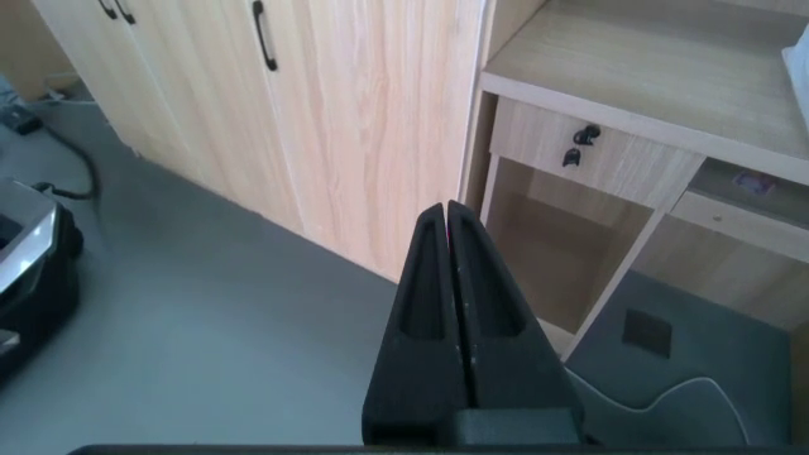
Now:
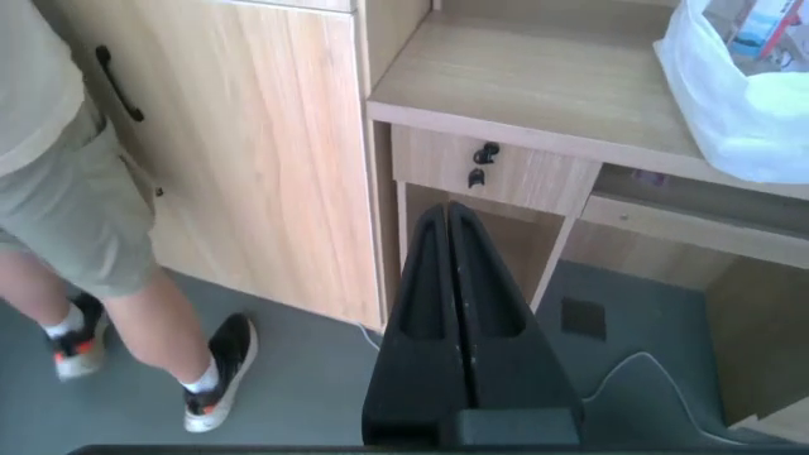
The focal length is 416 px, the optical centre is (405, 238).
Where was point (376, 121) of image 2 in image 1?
[485, 92]
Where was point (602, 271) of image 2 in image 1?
[675, 290]
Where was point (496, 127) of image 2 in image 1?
[602, 109]
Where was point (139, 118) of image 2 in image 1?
[273, 67]
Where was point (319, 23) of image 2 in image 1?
out of view
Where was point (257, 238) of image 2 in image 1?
[348, 193]
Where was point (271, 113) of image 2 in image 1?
[390, 74]
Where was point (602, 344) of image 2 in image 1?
[663, 361]
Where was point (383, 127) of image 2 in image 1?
[491, 98]
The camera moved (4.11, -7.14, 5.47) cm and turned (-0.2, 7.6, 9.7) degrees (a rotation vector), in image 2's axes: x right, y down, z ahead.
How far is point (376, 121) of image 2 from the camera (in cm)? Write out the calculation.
Match in image 1: (485, 92)
Lens distortion: small
With the camera's turn undone = (485, 92) rotated by (0.2, -7.6, -9.7) degrees = (404, 86)
Parallax in y = 86 - 121 = -35 px
Pixels from centre = 86 - 238 = -152 px
Depth = (focal length * move down - pixels from centre * move ahead) / parallax = (416 * (-7.14) - (-152) * 5.47) / (-35) = (-2970.24 - (-831.44)) / (-35) = -2138.8 / (-35) = 61.1 cm
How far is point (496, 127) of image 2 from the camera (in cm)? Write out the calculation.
Match in image 1: (602, 109)
Lens distortion: small
With the camera's turn undone = (602, 109) rotated by (0.2, -7.6, -9.7) degrees = (516, 88)
Parallax in y = 88 - 127 = -39 px
Pixels from centre = 88 - 238 = -150 px
Depth = (focal length * move down - pixels from centre * move ahead) / parallax = (416 * (-7.14) - (-150) * 5.47) / (-39) = (-2970.24 - (-820.5)) / (-39) = -2149.74 / (-39) = 55.1 cm
